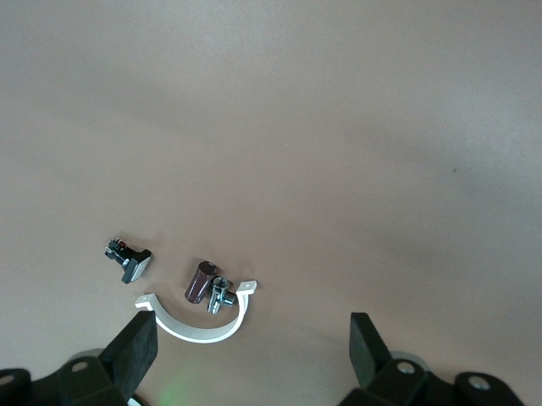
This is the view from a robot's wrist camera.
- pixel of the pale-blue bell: No pale-blue bell in view.
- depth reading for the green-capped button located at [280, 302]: No green-capped button visible.
